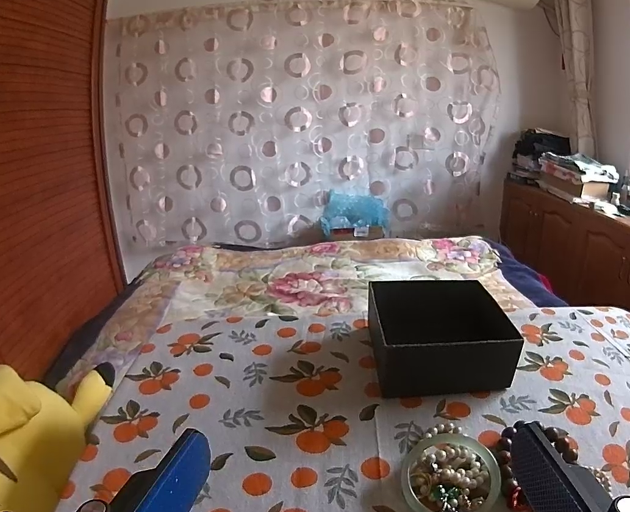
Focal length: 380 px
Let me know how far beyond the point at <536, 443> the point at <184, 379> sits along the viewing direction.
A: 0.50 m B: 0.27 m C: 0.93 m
B: 0.27 m

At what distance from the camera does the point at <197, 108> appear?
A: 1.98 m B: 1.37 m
A: 1.98 m

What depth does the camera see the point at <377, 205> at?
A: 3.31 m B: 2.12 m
B: 2.12 m

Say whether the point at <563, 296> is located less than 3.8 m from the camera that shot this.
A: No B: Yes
B: Yes

